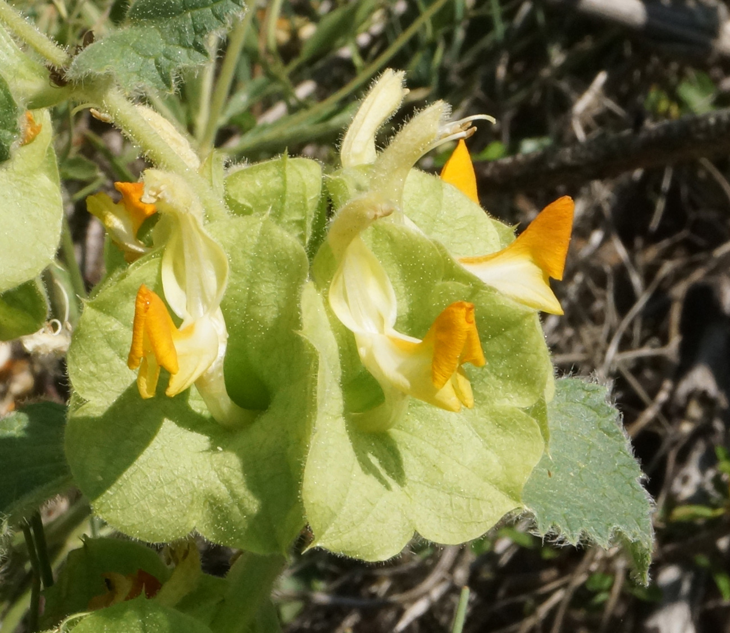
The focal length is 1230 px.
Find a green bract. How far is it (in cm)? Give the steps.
Position in the image: (428, 438)
Edge pixels: (396, 552), (449, 187)
Size in pixels = √((449 − 396)² + (552 − 187)²) = 369 px
True size ≈ 4.0 cm
Distance = focal length × true size / size in pixels = 1230 × 4.0 / 369 = 13.3 cm
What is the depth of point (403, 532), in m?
0.130
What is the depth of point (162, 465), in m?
0.131
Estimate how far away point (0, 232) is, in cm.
13.2
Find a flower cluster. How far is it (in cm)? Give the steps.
Position in the image: (318, 345)
Edge pixels: (73, 410), (562, 272)
Size in pixels = √((562 − 73)² + (410 − 272)²) = 508 px
True size ≈ 5.5 cm
Distance = focal length × true size / size in pixels = 1230 × 5.5 / 508 = 13.3 cm
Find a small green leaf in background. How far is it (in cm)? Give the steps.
Position in the image: (591, 477)
Edge pixels: (560, 379), (642, 581)
Size in pixels = √((642 − 560)² + (581 − 379)²) = 218 px
True size ≈ 2.8 cm
Distance = focal length × true size / size in pixels = 1230 × 2.8 / 218 = 15.8 cm
